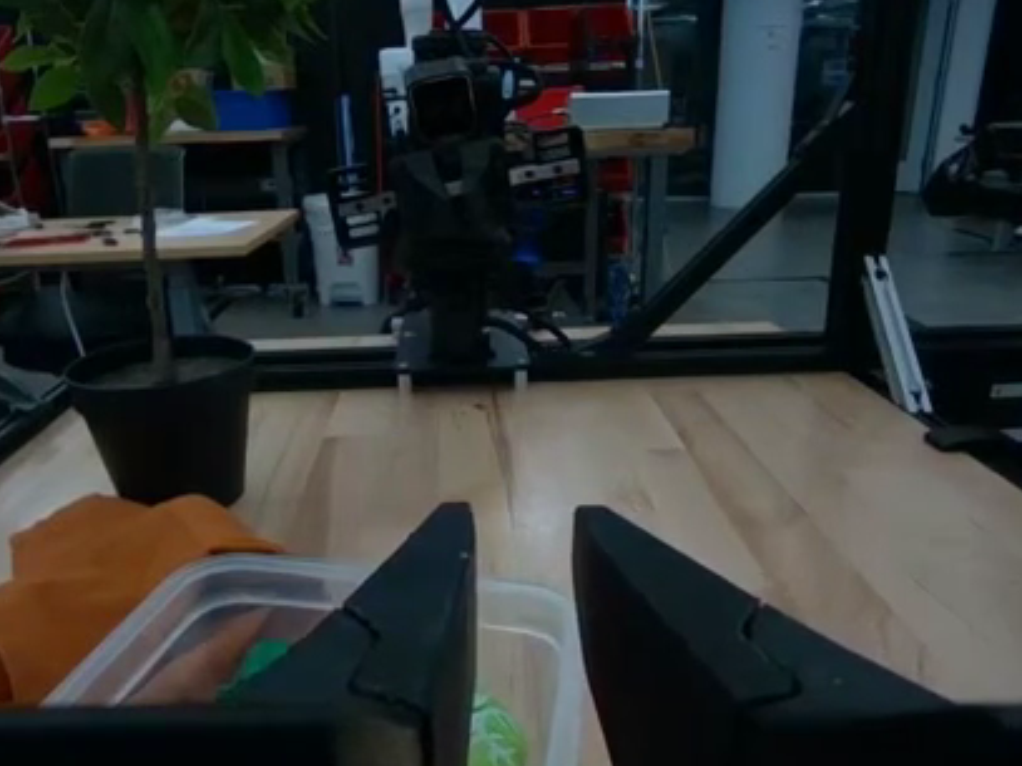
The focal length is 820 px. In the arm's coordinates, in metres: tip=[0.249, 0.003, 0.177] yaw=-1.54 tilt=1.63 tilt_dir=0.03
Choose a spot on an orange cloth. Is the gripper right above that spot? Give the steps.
Orange cloth: at (99, 553)
Spot straight below the gripper: below the picture
Error right in the picture ~ -0.192 m
Error up in the picture ~ 0.273 m
Picture right, in the arm's axes = (cos(yaw), sin(yaw)) = (cos(-1.54), sin(-1.54)) = (0.031, -1.000)
Picture up, in the arm's axes = (-sin(yaw), cos(yaw)) = (1.000, 0.031)
Move = error right * picture right + error up * picture up = -0.192 * (0.031, -1.000) + 0.273 * (1.000, 0.031) = (0.267, 0.200) m
Goal = tip + move = (0.249, 0.003) + (0.267, 0.200) = (0.516, 0.203) m
Length of the move = sqrt(0.267**2 + 0.200**2) = 0.334 m
Lined up (within 0.02 m)? 0.334 >= 0.02, so no
